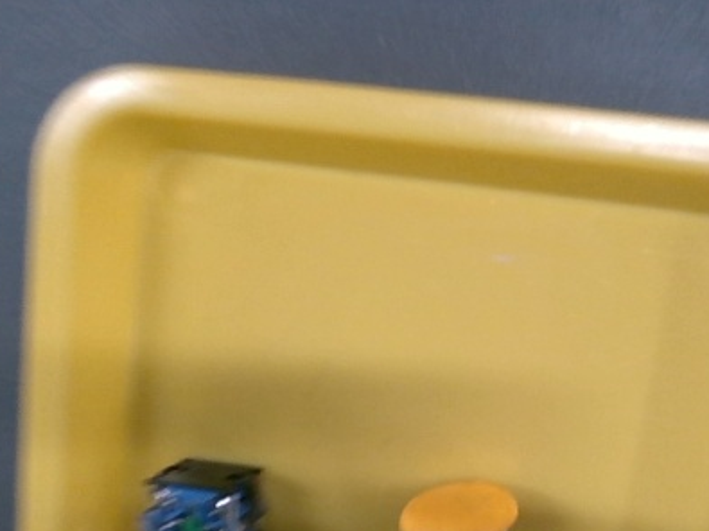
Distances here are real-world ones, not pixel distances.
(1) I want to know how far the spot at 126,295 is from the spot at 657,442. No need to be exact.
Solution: 20 centimeters
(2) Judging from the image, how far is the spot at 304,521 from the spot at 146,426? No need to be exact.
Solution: 7 centimeters
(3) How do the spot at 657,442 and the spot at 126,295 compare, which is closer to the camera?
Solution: the spot at 657,442
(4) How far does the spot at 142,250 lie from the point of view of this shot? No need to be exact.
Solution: 26 centimeters
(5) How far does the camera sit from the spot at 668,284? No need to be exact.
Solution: 22 centimeters
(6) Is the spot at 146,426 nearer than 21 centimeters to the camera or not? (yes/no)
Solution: no
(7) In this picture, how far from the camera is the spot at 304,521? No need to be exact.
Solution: 26 centimeters
